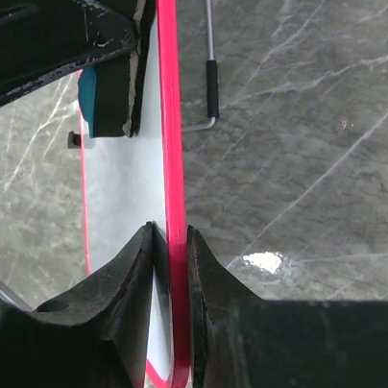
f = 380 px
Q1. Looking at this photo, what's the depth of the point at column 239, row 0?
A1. 33.5cm.

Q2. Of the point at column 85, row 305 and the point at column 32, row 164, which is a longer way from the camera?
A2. The point at column 32, row 164.

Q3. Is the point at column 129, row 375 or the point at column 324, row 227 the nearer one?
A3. The point at column 129, row 375.

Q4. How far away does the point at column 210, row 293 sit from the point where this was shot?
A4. 8.3cm.

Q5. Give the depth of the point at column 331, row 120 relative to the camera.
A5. 30.1cm.

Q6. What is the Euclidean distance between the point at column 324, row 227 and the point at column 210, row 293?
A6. 24.4cm.

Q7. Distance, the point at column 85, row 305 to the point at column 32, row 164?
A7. 44.0cm.

